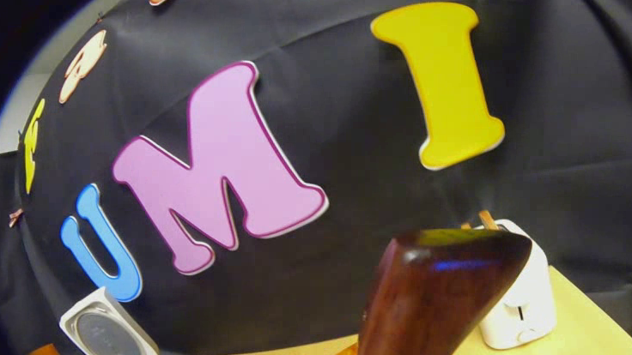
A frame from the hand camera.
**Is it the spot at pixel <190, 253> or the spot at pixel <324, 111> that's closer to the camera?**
The spot at pixel <324, 111>.

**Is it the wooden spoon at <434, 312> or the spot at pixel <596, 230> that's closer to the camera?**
The wooden spoon at <434, 312>.

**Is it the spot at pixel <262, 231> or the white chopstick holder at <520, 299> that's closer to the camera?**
The white chopstick holder at <520, 299>.

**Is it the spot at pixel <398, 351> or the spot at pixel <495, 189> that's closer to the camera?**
The spot at pixel <398, 351>.

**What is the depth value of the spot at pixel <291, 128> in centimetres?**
About 40.8 centimetres.

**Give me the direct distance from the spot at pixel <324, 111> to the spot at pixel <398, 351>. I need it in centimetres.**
About 38.0 centimetres.

